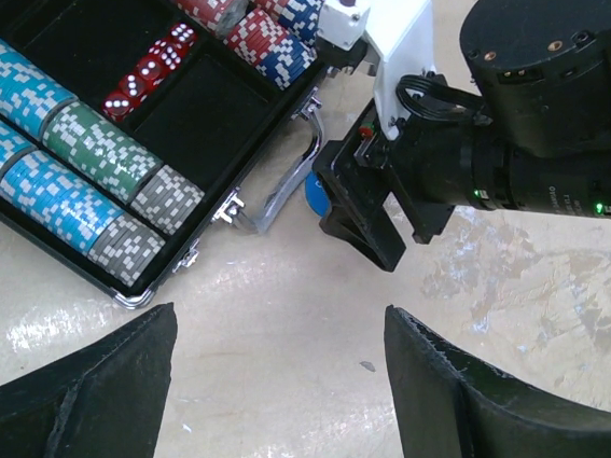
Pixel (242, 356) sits 35.0 centimeters from the camera.
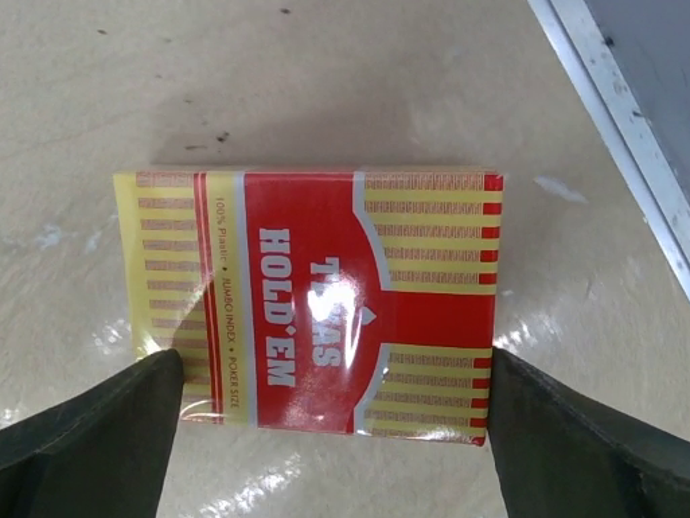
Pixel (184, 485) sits 18.2 centimeters from the camera.
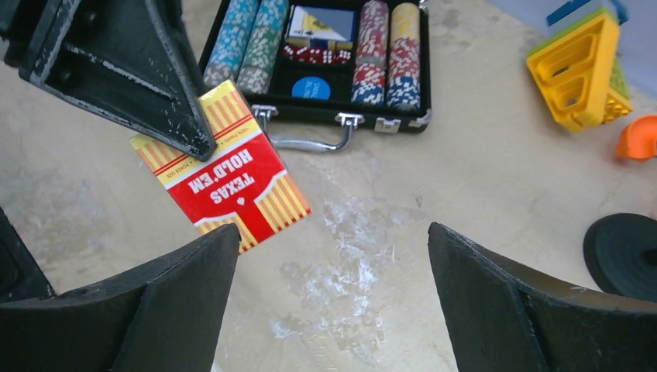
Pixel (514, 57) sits 48.9 centimeters from the camera.
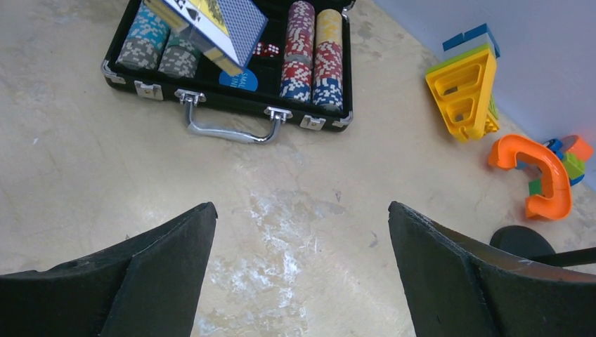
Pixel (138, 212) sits 31.4 centimeters from the camera.
